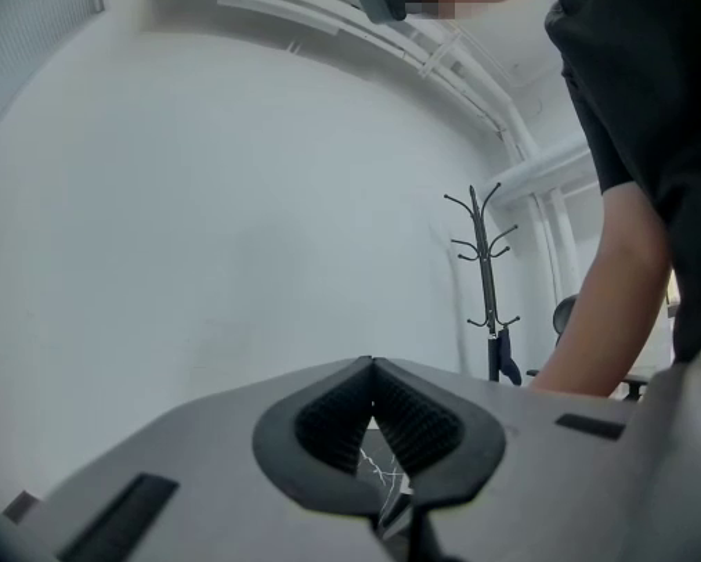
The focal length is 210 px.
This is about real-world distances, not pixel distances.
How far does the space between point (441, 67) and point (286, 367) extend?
6.665ft

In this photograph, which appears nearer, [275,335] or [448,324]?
[275,335]

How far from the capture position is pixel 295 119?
0.837 metres

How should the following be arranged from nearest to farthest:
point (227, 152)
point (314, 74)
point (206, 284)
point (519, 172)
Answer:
point (206, 284) → point (227, 152) → point (314, 74) → point (519, 172)

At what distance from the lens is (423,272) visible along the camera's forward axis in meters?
1.048

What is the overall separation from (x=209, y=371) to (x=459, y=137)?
230.7cm

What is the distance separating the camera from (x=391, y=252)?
3.197 feet

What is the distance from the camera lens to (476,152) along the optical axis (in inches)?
61.10

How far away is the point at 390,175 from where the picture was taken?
1.039 m

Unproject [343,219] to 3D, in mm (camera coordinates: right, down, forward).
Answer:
(-33, -269, 886)

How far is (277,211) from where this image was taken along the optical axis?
2.516ft

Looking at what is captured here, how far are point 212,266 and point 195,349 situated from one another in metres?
0.274

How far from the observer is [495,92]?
103.3 cm

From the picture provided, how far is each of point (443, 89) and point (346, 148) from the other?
1547 mm

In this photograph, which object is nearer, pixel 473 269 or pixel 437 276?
pixel 437 276

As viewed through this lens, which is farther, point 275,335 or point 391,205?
point 391,205

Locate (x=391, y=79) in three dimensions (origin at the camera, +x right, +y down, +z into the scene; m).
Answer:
(0.300, -1.614, 1.206)

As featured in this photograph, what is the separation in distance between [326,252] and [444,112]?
1828mm

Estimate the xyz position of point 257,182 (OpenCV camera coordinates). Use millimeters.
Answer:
(-375, -382, 743)

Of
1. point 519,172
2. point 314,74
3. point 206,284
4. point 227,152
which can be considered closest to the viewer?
point 206,284

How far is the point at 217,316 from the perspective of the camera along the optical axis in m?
0.637

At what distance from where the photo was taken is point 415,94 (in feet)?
4.255

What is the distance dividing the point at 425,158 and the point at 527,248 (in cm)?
129.1
